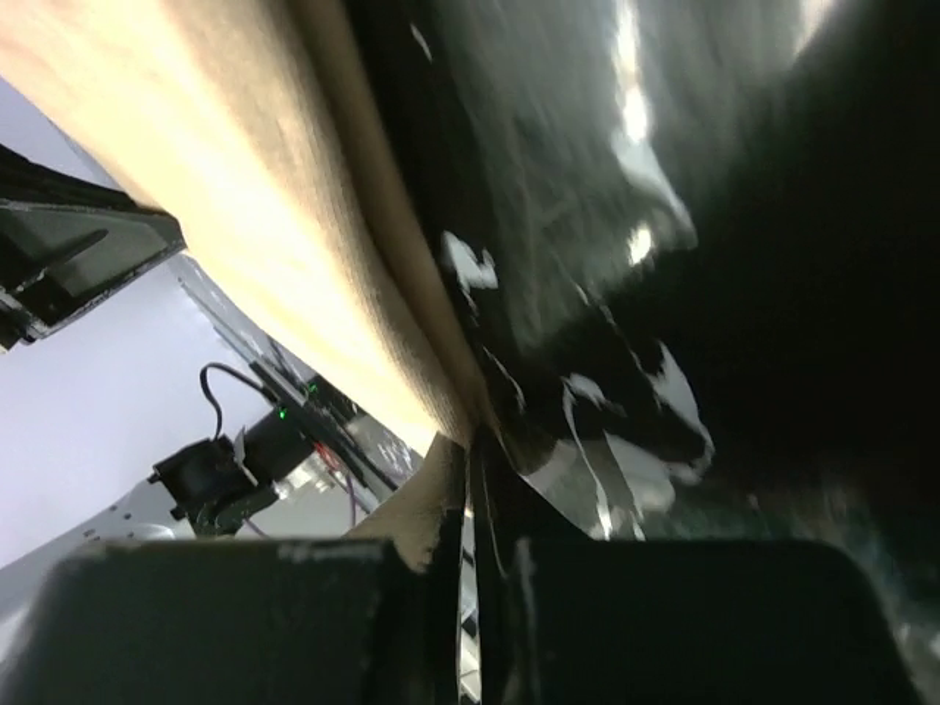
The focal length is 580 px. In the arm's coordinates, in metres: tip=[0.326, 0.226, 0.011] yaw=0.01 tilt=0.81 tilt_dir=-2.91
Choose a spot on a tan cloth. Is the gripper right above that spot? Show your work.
Tan cloth: at (226, 110)
Spot straight below the gripper: (481, 422)
Offset right in the image ~ -0.056 m
Offset up in the image ~ 0.070 m
Image right, in the arm's axes = (cos(yaw), sin(yaw)) = (cos(0.01), sin(0.01)) = (1.000, 0.010)
Image up, in the arm's axes = (-sin(yaw), cos(yaw)) = (-0.010, 1.000)
Move = offset right * image right + offset up * image up = -0.056 * (1.000, 0.010) + 0.070 * (-0.010, 1.000) = (-0.057, 0.069) m
New position = tip + move = (0.326, 0.226) + (-0.057, 0.069) = (0.269, 0.295) m
Distance to move = sqrt((-0.057)**2 + 0.069**2) = 0.089 m
Lined up (within 0.02 m)? 0.089 >= 0.02, so no
